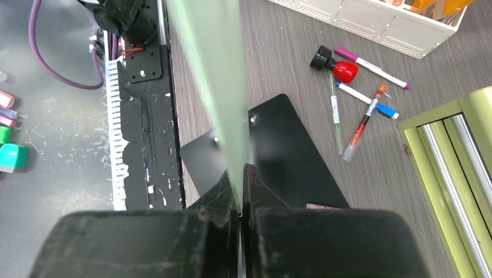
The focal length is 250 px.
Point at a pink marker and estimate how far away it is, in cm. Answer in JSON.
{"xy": [351, 56], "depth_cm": 44.0}
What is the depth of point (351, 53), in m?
0.440
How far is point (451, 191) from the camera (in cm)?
33.9
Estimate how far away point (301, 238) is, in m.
0.032
